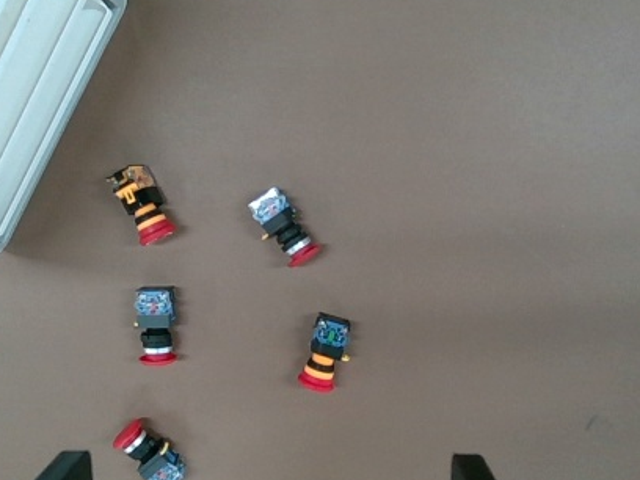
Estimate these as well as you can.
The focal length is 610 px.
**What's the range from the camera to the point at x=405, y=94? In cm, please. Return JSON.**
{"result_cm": 60.9}

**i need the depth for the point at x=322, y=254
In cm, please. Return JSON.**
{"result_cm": 62.6}

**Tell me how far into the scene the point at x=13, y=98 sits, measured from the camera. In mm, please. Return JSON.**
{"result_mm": 496}

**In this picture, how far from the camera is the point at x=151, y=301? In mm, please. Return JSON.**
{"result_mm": 603}

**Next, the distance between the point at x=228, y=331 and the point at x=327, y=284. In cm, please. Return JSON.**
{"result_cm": 11.5}

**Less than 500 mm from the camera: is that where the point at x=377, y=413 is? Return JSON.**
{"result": false}

